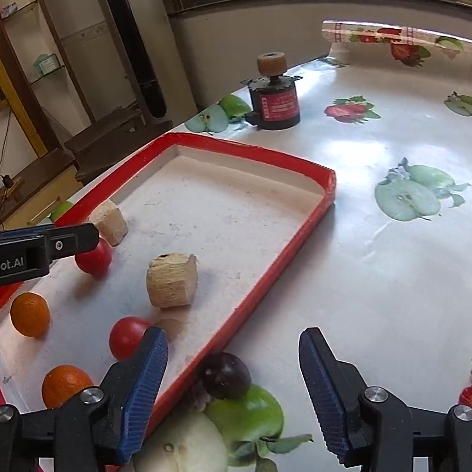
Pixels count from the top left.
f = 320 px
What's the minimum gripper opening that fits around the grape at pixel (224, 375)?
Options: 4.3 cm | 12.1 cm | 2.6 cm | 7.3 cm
2.6 cm
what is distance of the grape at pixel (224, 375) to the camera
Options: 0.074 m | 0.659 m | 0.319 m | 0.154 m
0.154 m
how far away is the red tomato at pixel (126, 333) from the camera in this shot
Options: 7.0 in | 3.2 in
7.0 in
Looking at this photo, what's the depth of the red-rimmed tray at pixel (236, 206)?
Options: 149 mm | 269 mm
269 mm
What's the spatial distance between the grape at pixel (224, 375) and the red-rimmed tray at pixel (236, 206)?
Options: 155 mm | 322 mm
155 mm
